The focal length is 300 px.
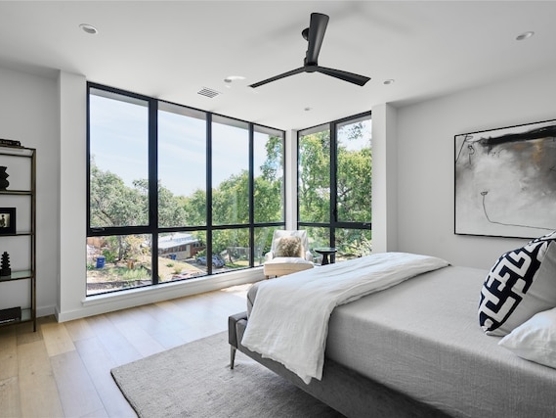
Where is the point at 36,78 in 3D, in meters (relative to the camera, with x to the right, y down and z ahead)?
(-2.70, -1.45, 3.34)

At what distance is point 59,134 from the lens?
332 centimetres

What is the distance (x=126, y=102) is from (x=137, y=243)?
71.7 inches

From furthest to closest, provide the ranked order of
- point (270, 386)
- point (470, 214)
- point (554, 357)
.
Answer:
1. point (470, 214)
2. point (270, 386)
3. point (554, 357)

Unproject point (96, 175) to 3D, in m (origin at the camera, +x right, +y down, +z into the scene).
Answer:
(-2.19, -0.40, 3.61)

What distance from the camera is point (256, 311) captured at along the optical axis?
191 centimetres

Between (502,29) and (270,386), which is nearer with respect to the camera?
(270,386)

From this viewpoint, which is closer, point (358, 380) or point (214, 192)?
point (358, 380)

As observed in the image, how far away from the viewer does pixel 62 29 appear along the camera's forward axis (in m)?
2.44

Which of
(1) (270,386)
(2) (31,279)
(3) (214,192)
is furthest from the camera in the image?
(3) (214,192)

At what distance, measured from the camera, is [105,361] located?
2.36 meters

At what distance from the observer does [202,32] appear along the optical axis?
2.51m

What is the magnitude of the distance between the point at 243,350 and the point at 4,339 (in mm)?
2379

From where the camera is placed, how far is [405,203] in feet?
14.1

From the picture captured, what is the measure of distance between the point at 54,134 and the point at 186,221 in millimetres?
1863

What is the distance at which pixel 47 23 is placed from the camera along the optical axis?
7.72ft

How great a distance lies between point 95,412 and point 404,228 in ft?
12.9

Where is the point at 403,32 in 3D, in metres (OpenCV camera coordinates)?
(1.04, -1.46, 2.51)

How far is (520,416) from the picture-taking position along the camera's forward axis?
1.03 meters

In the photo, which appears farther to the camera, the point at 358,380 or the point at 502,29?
the point at 502,29

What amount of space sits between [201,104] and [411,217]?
11.0ft

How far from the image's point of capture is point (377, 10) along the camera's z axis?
224 centimetres

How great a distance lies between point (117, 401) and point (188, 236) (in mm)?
2670
